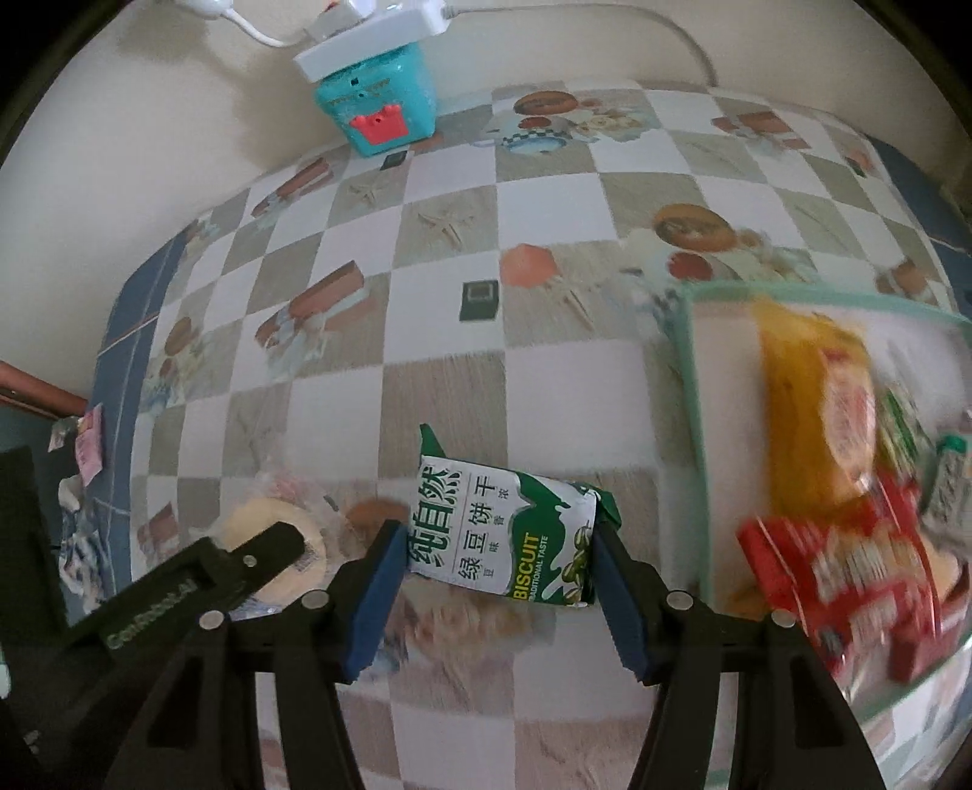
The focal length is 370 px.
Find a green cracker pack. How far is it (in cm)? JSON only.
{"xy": [497, 530], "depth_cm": 11.0}
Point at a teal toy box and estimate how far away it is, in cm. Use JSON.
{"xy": [400, 116], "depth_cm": 20.5}
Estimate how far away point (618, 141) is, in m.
0.195
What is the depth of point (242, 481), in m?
0.201
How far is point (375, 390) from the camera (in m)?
0.191
